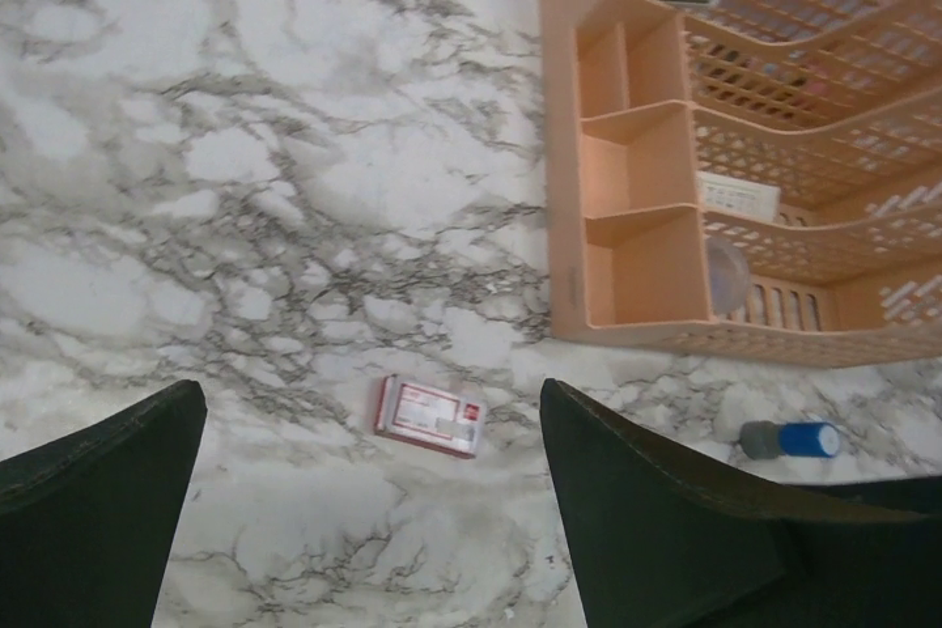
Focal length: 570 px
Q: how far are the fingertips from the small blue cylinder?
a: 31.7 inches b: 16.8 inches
b

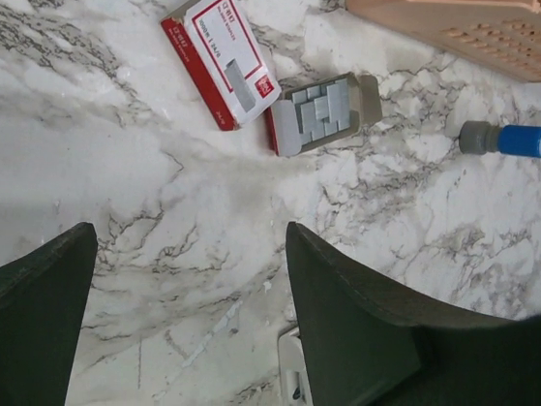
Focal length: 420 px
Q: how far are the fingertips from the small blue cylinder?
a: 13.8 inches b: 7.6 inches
a

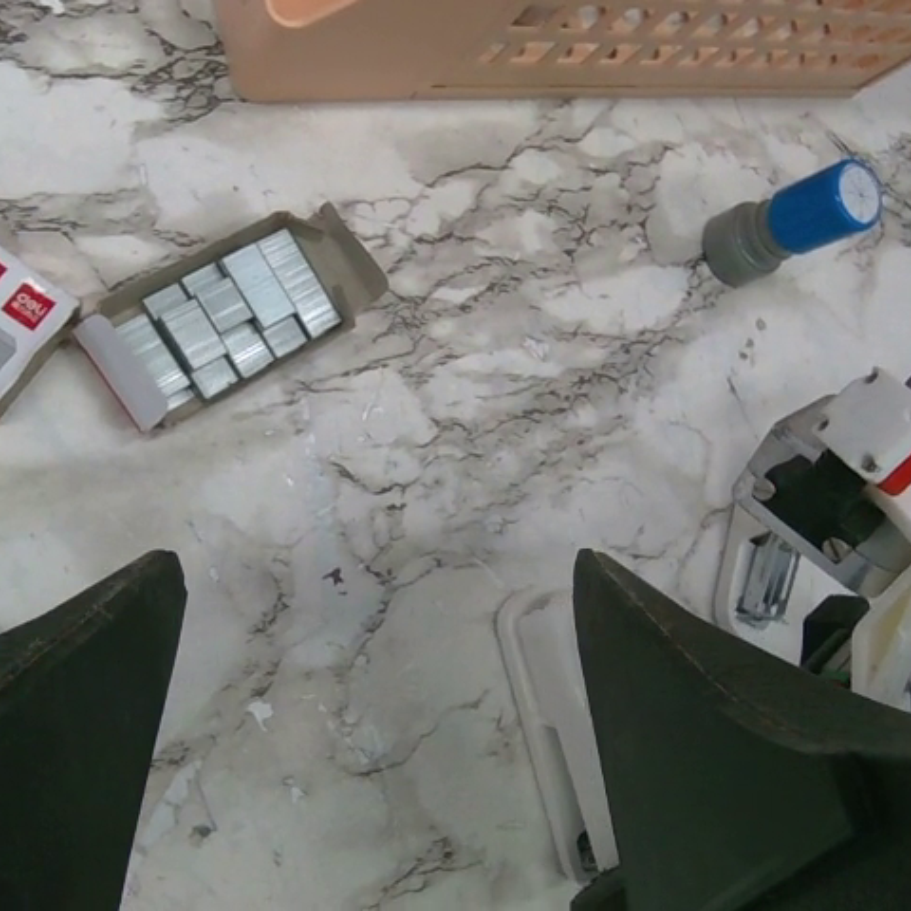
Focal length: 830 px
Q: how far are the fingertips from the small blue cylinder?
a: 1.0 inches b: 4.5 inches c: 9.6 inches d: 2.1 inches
c

